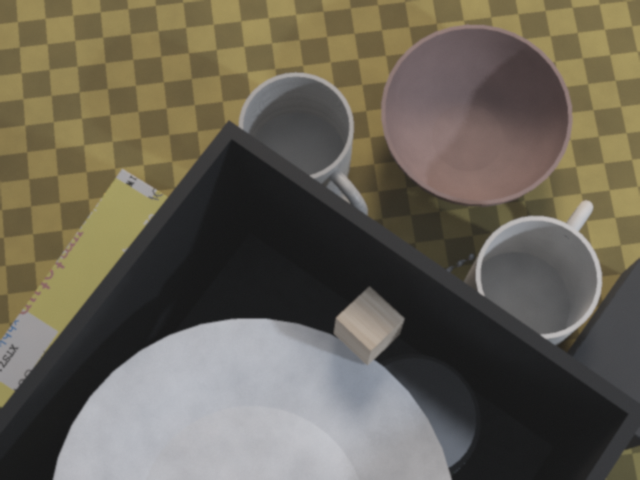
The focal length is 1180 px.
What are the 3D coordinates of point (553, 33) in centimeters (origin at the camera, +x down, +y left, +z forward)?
(-17.0, -19.2, 97.2)

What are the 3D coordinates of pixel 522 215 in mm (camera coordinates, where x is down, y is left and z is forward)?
(-19, -160, 932)

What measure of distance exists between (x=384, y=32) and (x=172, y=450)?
16.35 inches

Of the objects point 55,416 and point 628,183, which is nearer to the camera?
point 55,416

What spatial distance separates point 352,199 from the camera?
0.866 meters

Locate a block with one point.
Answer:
(368,325)

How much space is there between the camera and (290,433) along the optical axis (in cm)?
73.5

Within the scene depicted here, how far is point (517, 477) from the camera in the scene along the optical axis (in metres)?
0.877

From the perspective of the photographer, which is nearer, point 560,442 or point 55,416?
point 55,416

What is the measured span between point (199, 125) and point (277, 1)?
0.411 feet

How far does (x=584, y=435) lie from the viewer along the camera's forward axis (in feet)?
2.550

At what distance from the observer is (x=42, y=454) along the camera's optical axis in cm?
78.0

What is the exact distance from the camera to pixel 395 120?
92.2cm

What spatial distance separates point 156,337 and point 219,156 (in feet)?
0.656

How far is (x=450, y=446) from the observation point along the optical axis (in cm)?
75.9

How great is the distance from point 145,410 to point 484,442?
0.284 meters

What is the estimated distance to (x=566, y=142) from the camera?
885 mm

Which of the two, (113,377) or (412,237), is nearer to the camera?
(113,377)
